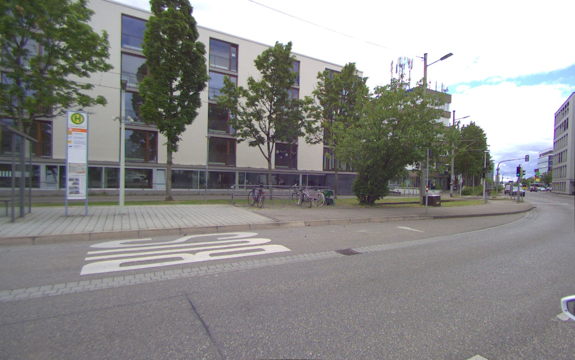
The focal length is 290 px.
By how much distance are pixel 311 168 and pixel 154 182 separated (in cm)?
1427

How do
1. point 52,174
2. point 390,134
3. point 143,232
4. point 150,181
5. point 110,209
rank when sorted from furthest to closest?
point 52,174 → point 150,181 → point 390,134 → point 110,209 → point 143,232

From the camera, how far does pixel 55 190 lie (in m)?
19.1

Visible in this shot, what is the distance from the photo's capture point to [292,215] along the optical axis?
10419mm

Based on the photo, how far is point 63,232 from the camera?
260 inches

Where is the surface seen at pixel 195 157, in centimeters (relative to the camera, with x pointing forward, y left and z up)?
(2466, 790, 200)

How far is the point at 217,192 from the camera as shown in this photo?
24432 mm

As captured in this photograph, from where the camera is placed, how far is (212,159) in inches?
1111

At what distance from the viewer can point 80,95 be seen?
14.6 meters

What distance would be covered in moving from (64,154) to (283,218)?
272 inches

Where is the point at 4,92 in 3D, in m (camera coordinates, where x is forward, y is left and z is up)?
(15.46, 14.94, 4.52)

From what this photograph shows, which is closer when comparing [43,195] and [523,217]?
[523,217]

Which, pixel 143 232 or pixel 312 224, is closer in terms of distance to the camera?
pixel 143 232

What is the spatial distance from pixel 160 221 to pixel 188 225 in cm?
95

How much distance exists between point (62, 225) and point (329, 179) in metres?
25.1

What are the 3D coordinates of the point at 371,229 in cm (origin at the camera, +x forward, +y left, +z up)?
(936, -261, -145)

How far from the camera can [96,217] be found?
332 inches

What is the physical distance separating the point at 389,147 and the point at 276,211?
670 centimetres

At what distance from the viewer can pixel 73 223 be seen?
751 centimetres

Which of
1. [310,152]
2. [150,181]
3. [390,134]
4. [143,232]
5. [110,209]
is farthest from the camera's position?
[310,152]

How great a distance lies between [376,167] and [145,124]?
57.7ft

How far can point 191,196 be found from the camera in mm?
20014

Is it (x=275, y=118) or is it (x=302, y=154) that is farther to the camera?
(x=302, y=154)
